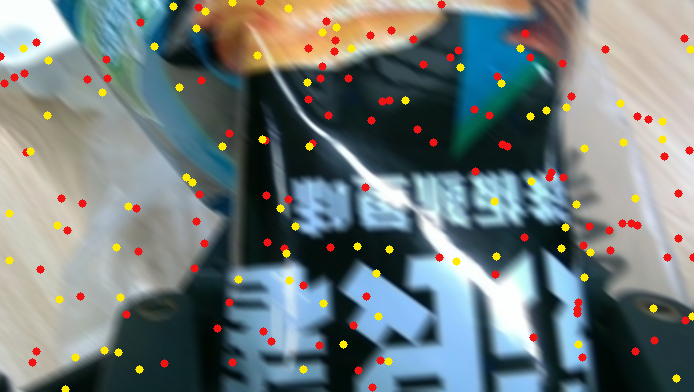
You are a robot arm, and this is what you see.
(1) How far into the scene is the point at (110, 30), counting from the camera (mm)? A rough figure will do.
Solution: 84
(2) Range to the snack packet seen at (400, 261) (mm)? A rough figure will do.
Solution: 61
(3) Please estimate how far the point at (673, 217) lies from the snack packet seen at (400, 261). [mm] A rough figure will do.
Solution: 314
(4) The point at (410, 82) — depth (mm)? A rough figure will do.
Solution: 65
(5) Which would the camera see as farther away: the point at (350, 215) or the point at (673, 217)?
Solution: point at (673, 217)
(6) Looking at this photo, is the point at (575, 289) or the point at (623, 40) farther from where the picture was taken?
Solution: point at (623, 40)
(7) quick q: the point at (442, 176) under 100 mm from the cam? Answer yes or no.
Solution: yes
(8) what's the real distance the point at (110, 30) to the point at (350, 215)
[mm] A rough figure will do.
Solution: 62
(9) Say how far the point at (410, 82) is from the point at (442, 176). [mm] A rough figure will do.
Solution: 15
